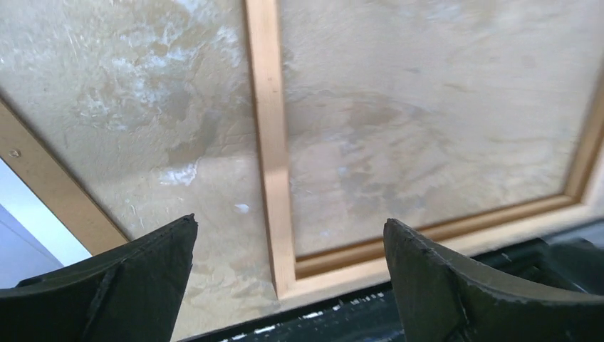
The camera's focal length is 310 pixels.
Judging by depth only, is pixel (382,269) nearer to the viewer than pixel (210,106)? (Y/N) N.
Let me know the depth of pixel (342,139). 21.7 cm.
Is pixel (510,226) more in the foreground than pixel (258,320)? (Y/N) N.
